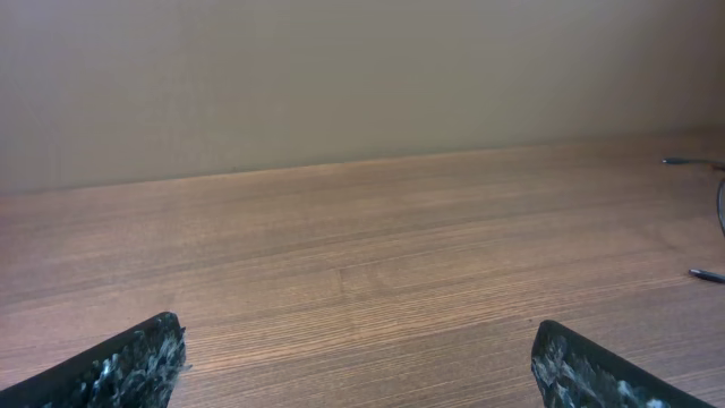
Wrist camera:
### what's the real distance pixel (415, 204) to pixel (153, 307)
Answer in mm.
327 mm.

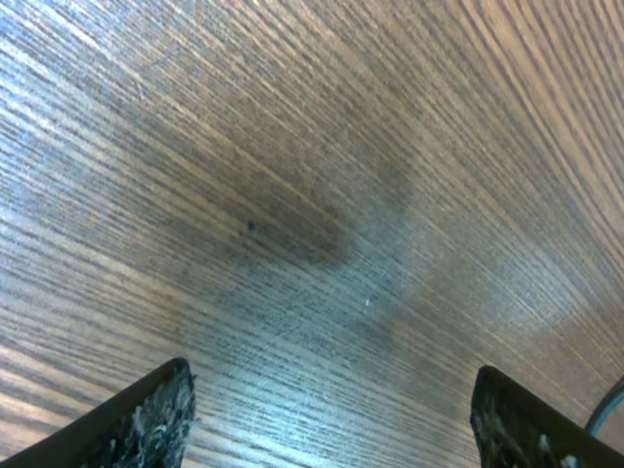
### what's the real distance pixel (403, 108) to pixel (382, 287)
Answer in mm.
49 mm.

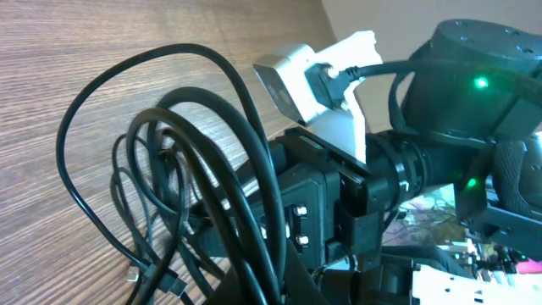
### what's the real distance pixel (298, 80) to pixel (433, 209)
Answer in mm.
2540 mm.

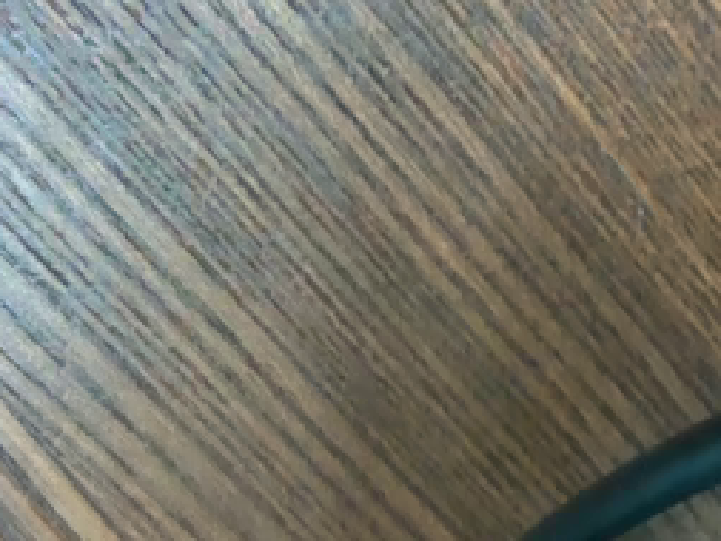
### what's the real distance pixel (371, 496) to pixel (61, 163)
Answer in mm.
43 mm.

